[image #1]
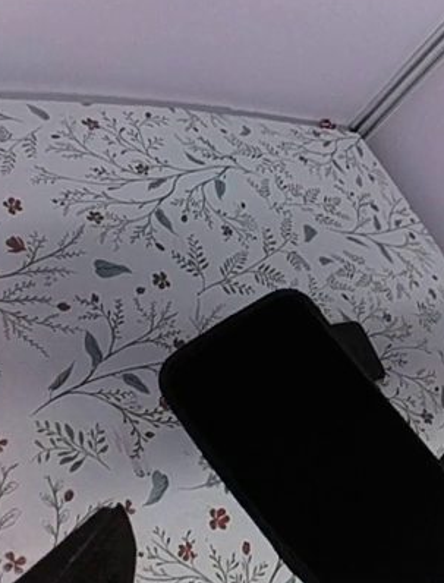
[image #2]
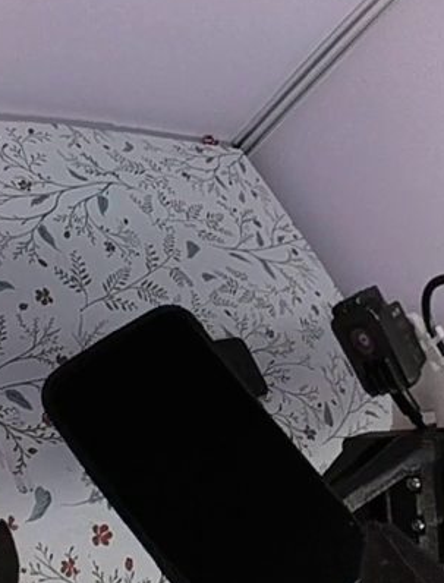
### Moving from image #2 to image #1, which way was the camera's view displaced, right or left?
left

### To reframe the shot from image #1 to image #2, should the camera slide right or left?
right

